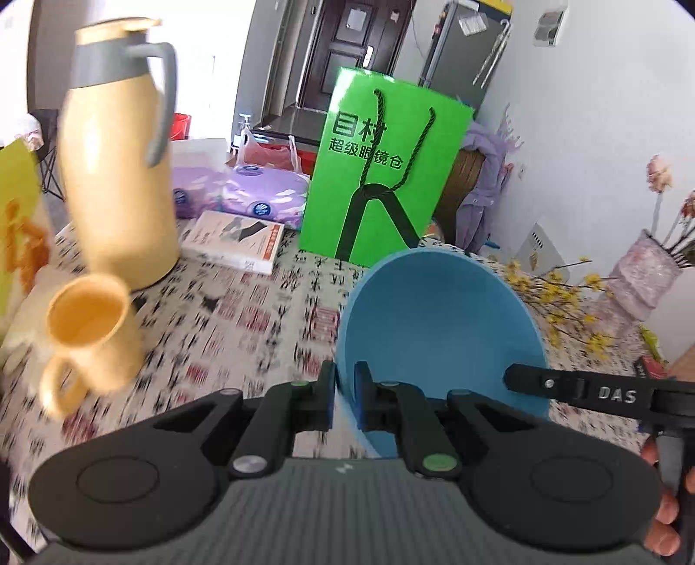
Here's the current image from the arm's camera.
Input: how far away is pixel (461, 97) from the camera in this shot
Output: 7.9 feet.
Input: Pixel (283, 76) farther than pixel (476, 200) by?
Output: 7.3 feet.
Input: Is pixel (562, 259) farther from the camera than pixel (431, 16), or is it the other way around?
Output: Pixel (431, 16).
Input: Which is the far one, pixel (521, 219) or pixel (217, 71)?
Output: Pixel (217, 71).
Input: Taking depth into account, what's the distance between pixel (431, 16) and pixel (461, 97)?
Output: 6.2 feet.
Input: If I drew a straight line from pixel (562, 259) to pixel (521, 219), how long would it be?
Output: 1.6 feet.
